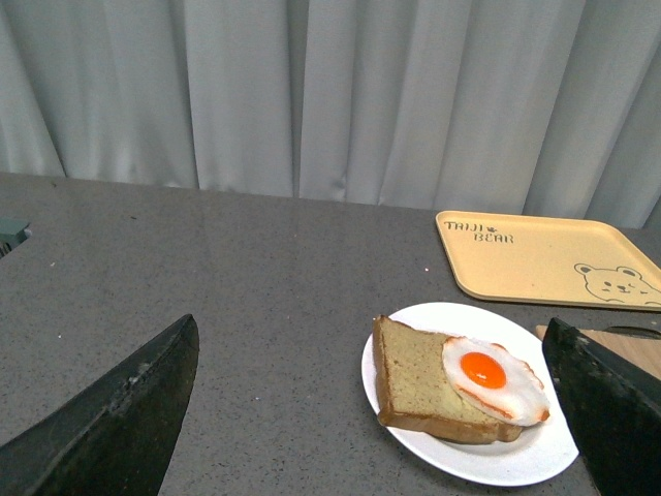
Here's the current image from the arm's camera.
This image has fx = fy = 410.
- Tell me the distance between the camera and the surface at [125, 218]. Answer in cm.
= 65.2
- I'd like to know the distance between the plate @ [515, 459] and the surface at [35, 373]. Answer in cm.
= 44.2
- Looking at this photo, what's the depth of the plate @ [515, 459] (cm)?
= 33.3
